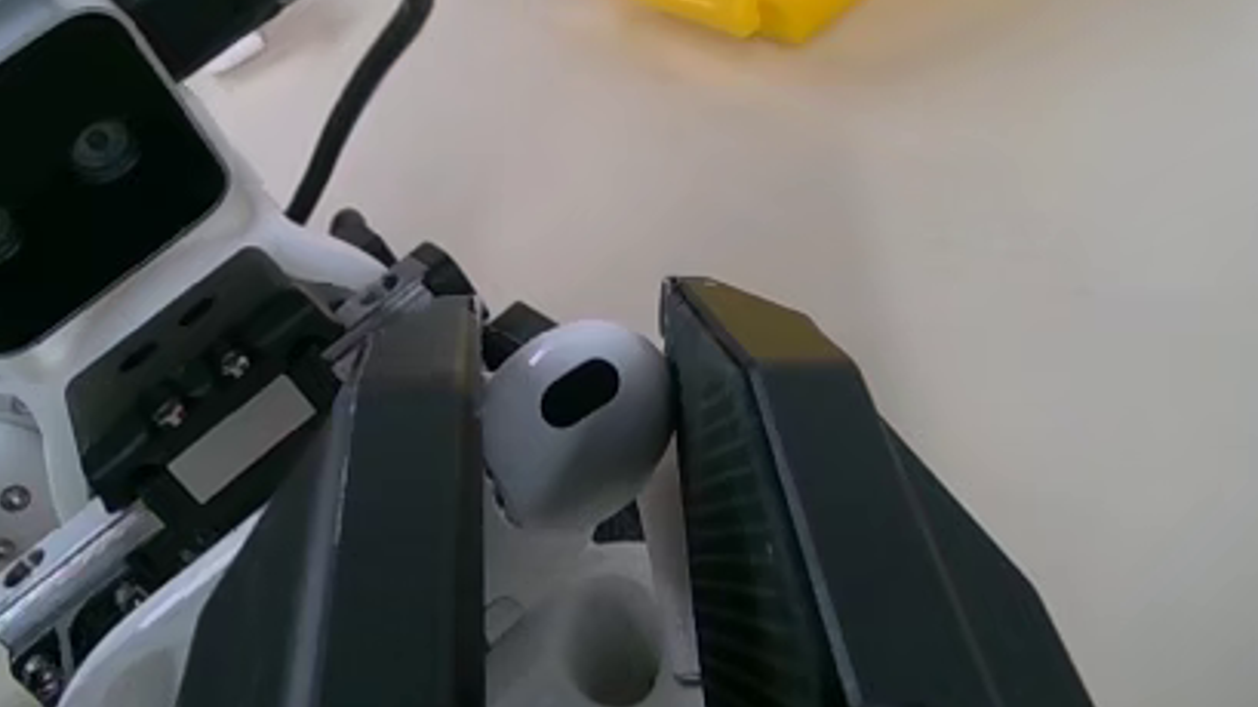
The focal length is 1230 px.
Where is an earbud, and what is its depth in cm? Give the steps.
Position in the image: (579, 404)
Opposite edges: (576, 324), (576, 530)
Size in the image = 530 - 324 = 206 px
Physical size ~ 1.6 cm
Depth = focal length * physical size / size in the image = 1230 * 1.6 / 206 = 9.6 cm
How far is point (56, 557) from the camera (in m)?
0.151
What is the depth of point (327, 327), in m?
0.165
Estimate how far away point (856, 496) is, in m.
0.068
